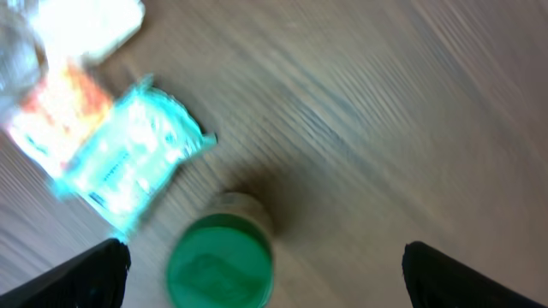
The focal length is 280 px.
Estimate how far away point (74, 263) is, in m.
0.07
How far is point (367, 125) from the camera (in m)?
0.24
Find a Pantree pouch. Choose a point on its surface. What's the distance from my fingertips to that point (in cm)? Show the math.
Where the fingertips would meet: at (271, 254), depth ≈ 9.5 cm
Pantree pouch: at (149, 137), depth ≈ 21.2 cm
Ahead = object depth - fingertip depth = 21.2 - 9.5 = 11.7 cm
Right of the fingertips ≈ -9.3 cm
Down from the fingertips ≈ -4.7 cm
Distance = √(ahead² + right² + down²) = √(11.7² + (-9.3)² + (-4.7)²) = 15.7 cm
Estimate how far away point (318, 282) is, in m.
0.25
